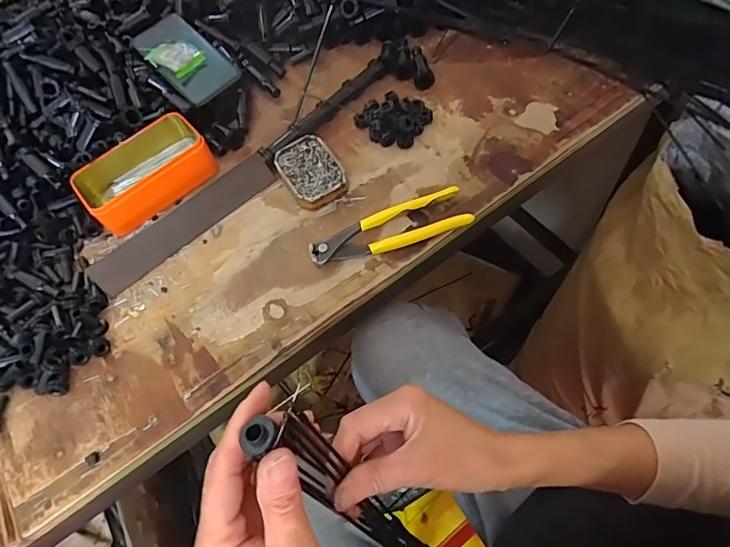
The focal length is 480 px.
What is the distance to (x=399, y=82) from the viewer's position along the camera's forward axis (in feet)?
1.917

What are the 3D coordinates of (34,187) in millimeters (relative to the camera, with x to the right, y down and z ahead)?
(-377, -98, 541)

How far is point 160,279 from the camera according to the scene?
1.643 feet

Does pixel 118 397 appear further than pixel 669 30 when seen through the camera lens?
No

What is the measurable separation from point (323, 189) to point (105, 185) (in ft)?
0.859

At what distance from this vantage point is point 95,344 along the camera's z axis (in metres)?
0.462

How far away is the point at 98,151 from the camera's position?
52.3cm

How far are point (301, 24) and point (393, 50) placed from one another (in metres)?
0.128

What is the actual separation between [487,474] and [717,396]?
398 mm

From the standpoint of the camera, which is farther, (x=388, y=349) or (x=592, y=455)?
(x=388, y=349)

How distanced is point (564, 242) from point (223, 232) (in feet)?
2.560

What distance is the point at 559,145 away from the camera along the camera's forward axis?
504 millimetres

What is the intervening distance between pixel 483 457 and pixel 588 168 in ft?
2.278

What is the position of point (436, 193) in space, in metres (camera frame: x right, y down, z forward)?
(0.074, -0.083, 0.491)

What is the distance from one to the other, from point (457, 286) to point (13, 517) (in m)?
0.956

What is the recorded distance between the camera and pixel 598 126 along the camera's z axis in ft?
1.668

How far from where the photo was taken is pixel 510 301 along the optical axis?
1167 mm

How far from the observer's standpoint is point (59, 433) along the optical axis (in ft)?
1.427

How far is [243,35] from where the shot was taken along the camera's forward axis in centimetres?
62.5

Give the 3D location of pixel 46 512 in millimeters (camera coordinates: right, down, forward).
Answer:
(-270, 202, 403)

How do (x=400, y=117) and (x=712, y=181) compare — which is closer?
(x=400, y=117)

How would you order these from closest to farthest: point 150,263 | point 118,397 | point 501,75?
1. point 118,397
2. point 150,263
3. point 501,75

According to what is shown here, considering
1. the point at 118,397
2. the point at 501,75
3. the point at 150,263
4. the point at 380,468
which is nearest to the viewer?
the point at 380,468
